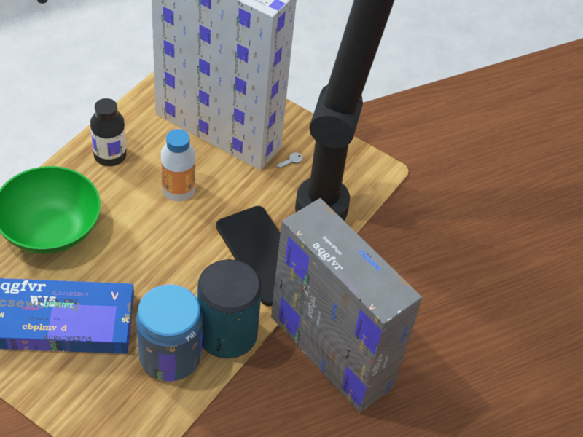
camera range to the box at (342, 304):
113 centimeters.
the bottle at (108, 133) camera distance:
139 centimeters.
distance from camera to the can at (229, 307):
118 centimeters.
